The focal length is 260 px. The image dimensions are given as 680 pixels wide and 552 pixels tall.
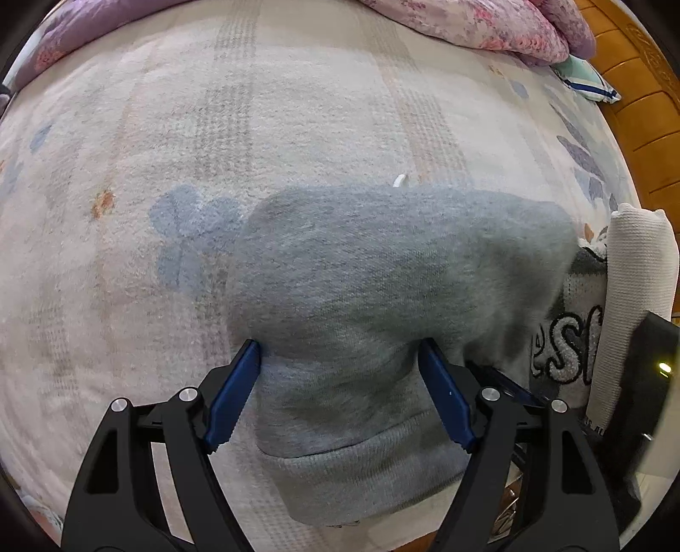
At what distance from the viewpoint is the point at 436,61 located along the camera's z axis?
281mm

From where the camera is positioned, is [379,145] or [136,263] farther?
[379,145]

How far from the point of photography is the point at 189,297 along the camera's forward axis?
17.4cm

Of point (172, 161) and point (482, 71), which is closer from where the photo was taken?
point (172, 161)

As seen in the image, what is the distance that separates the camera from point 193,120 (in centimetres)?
19.1

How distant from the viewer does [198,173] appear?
0.187 meters

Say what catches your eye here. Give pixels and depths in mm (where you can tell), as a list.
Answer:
- wooden headboard (638,106)
- folded grey sweatshirt (395,271)
- pale fleecy blanket (212,127): 195 mm

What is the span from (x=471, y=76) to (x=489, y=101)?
2.34 inches

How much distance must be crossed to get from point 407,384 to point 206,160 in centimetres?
23.1

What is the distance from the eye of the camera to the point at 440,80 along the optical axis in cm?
27.1

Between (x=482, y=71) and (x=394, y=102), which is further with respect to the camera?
(x=482, y=71)

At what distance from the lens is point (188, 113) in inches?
7.53

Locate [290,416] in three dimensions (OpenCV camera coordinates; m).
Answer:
(-0.027, 0.080, 0.128)

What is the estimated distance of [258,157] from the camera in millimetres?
200

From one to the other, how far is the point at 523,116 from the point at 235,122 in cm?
45.4

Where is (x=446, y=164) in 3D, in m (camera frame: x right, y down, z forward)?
(0.112, -0.114, 0.240)

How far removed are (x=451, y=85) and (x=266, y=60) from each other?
0.823 feet

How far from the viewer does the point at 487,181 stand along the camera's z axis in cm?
24.9
